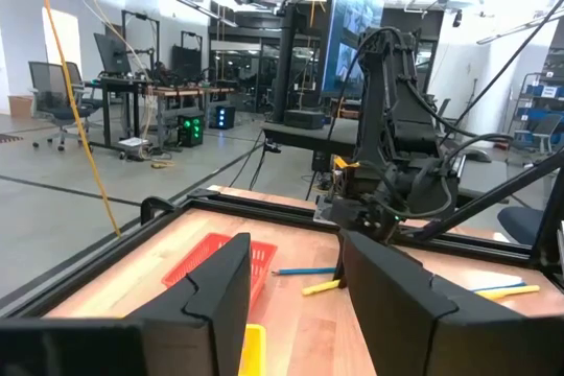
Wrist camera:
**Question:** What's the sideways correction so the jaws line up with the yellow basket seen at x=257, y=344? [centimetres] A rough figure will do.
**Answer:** From here, 2 centimetres left.

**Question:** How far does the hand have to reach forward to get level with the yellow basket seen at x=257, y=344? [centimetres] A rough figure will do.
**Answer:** 17 centimetres or so.

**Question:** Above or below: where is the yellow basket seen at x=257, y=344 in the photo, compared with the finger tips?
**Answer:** The yellow basket seen at x=257, y=344 appears below the finger tips in the photo.

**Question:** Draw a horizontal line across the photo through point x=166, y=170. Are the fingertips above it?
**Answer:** No.

